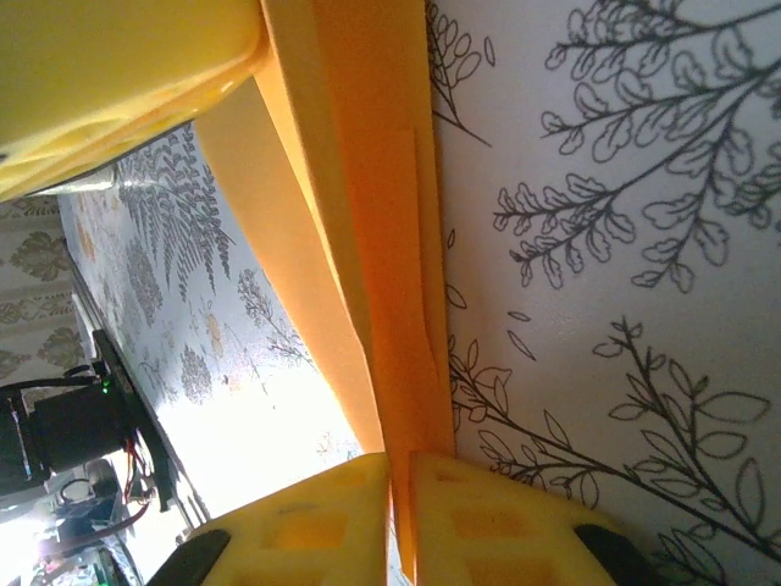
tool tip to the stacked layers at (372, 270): 4.3 cm.
